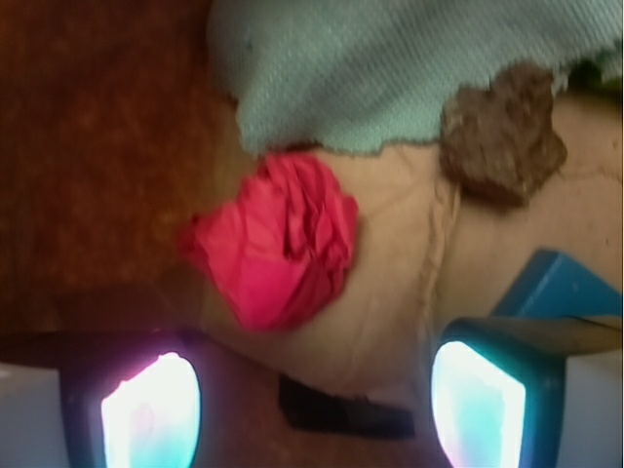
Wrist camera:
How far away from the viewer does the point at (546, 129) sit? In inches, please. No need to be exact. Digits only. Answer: 4
